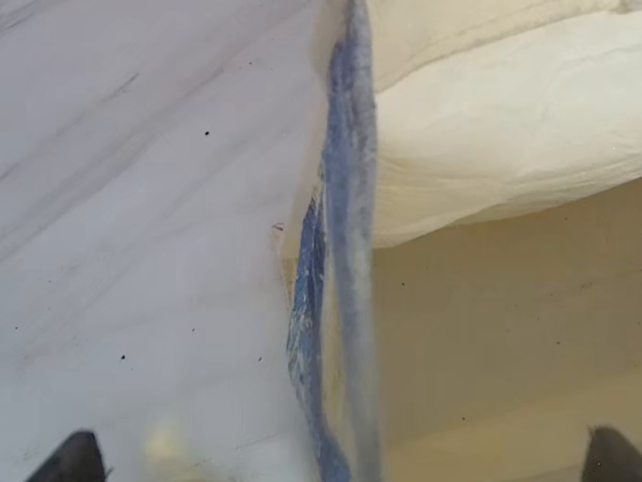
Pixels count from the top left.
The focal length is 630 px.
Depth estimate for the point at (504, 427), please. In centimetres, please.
35.7 centimetres.

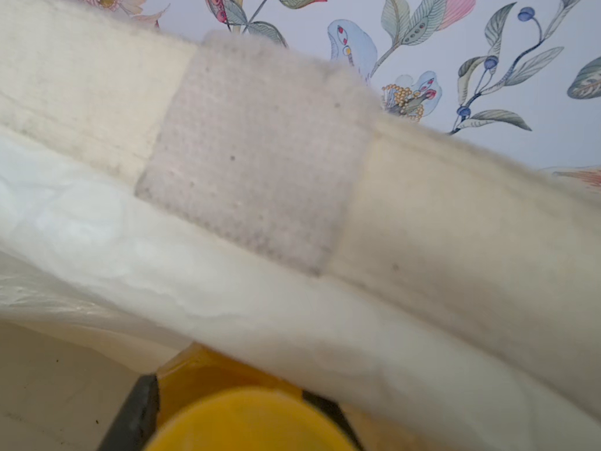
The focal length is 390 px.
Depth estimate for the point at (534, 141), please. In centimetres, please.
46.1 centimetres.

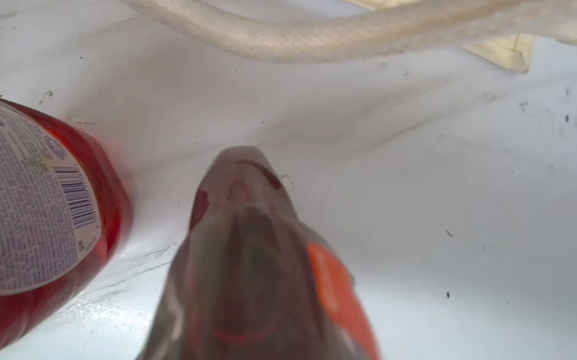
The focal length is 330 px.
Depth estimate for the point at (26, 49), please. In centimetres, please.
18.5 centimetres.

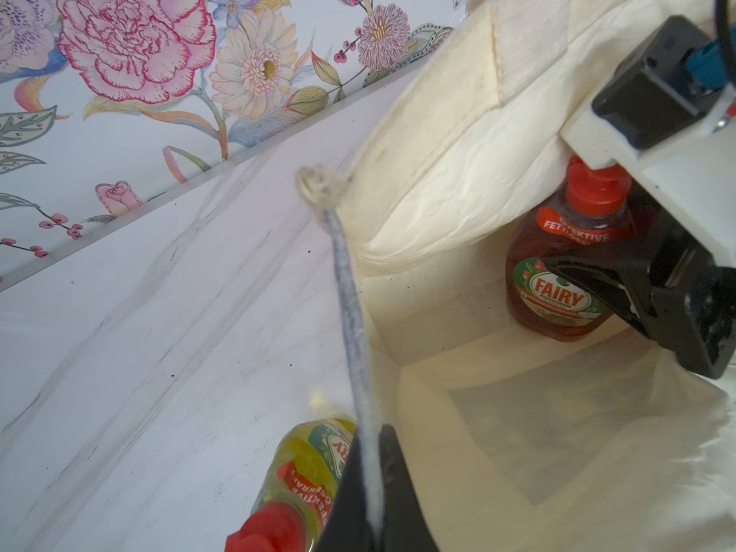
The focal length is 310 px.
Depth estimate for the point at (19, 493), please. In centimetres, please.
35.3 centimetres.

